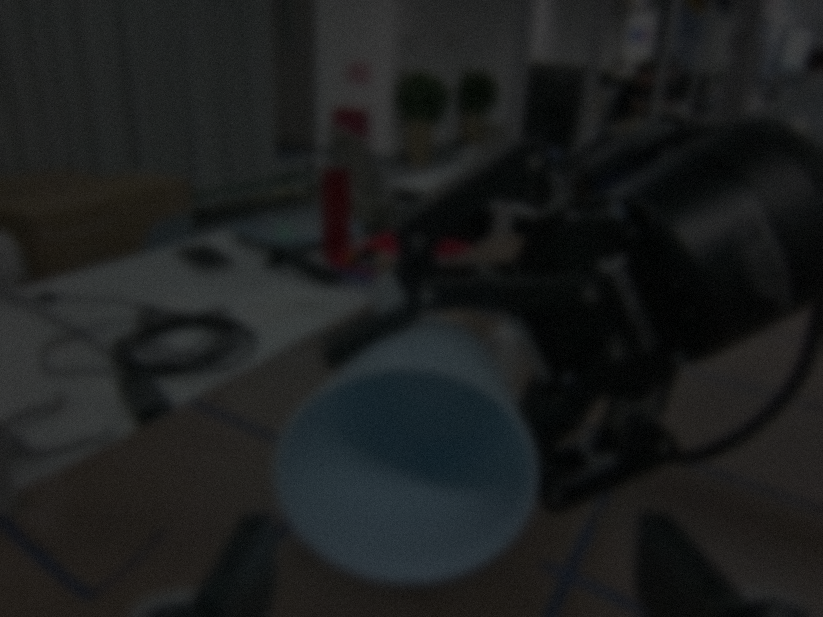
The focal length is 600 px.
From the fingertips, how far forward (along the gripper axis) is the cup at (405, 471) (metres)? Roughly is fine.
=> 0.06
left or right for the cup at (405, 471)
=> left
